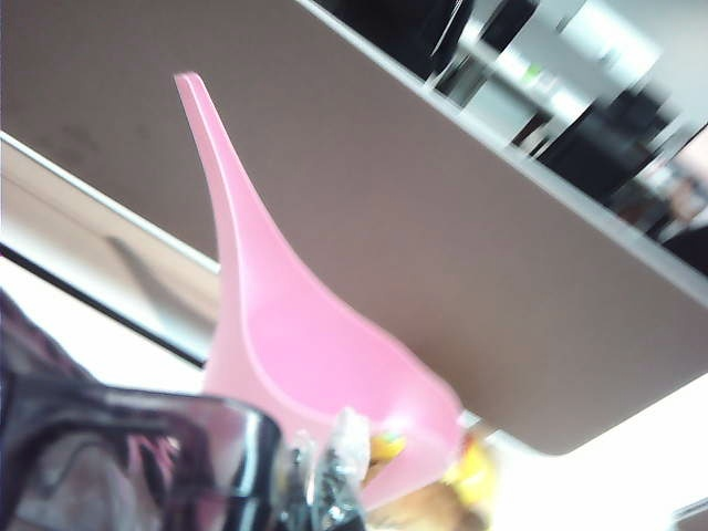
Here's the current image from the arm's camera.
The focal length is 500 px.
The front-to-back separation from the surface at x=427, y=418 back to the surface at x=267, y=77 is 7.8 cm.
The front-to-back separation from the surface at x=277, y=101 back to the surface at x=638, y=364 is 7.6 cm.
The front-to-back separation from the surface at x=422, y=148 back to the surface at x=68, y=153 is 10.0 cm.
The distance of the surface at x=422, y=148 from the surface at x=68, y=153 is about 40.9 cm.
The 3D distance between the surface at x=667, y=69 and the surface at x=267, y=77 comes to 383.1 cm.
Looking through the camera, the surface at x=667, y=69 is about 341.9 cm away.
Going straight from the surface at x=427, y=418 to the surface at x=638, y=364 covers 30.7 cm.
